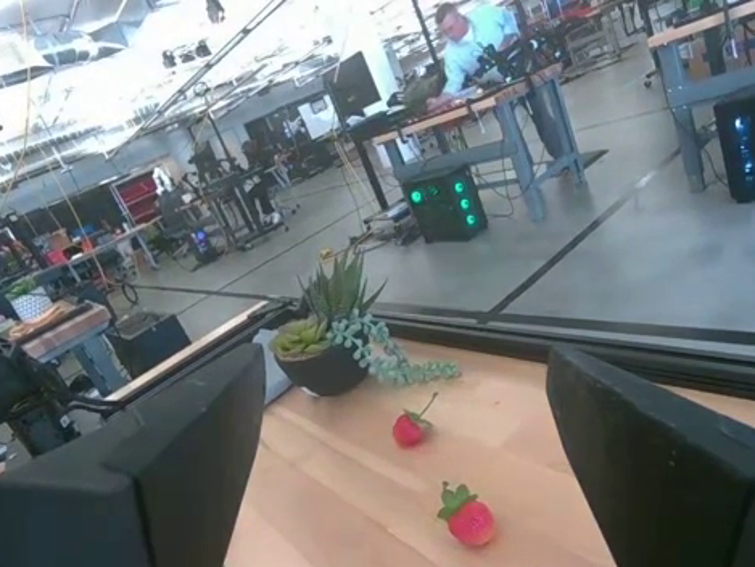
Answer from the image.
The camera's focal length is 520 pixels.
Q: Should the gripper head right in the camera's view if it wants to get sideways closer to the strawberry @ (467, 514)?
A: Yes
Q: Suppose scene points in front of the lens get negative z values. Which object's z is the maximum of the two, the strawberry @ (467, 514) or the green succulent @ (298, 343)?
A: The strawberry
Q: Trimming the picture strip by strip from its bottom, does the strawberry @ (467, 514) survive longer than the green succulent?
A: No
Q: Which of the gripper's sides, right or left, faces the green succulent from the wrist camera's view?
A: Left
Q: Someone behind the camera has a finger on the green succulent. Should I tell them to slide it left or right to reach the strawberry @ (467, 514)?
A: Right
